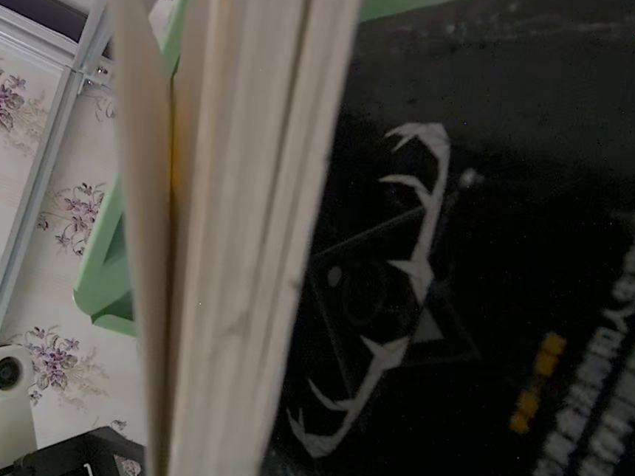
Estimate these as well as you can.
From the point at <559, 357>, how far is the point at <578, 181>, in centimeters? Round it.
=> They're about 3 cm apart.
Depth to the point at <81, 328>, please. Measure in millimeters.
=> 746 mm or so.
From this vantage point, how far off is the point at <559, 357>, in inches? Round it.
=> 4 in or so.
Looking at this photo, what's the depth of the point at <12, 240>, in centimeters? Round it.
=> 66 cm from the camera.
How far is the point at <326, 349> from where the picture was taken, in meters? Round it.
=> I'd say 0.15 m.
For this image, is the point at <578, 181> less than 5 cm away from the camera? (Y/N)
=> N.
